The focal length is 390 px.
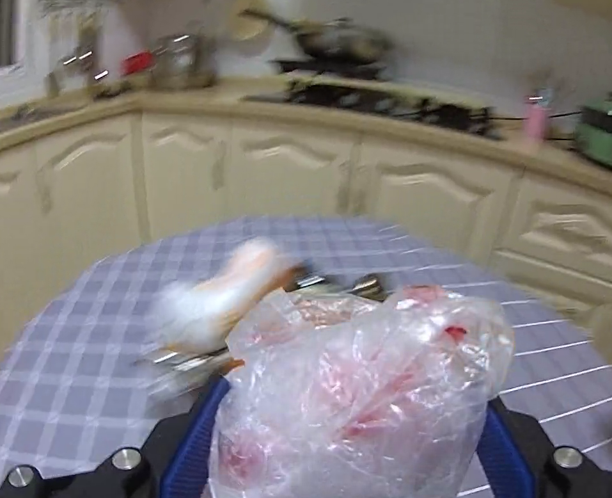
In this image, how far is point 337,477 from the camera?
0.10m

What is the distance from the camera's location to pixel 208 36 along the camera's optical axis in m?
1.52

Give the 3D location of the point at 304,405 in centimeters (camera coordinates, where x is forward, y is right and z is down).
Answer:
(11.2, -0.1, 4.7)

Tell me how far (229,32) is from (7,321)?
1.45 meters

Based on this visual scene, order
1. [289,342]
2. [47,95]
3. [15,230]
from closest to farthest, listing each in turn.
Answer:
1. [289,342]
2. [15,230]
3. [47,95]

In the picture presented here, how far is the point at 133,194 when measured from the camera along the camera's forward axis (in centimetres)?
135.5

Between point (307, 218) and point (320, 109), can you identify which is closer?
point (307, 218)

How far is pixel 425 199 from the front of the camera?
0.96m

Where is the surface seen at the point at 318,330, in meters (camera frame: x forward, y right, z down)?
(0.136, 0.004, 0.028)

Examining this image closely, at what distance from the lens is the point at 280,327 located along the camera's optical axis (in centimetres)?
14.4

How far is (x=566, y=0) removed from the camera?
0.93 m

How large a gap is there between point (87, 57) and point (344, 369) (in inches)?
77.35

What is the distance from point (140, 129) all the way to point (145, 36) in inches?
34.98

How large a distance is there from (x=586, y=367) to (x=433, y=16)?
136.4cm

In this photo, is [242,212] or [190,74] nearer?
[242,212]

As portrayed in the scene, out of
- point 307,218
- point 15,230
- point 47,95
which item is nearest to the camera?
point 307,218

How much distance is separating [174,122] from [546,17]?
1.34 m

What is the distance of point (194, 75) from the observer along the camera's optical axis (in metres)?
1.52

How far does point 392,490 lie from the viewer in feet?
0.34

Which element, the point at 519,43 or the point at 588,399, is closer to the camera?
the point at 588,399

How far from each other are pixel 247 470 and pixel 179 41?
5.537 ft

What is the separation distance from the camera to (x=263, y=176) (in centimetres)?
113.9

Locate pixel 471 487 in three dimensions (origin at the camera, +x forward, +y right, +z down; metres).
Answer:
(0.200, 0.103, 0.151)
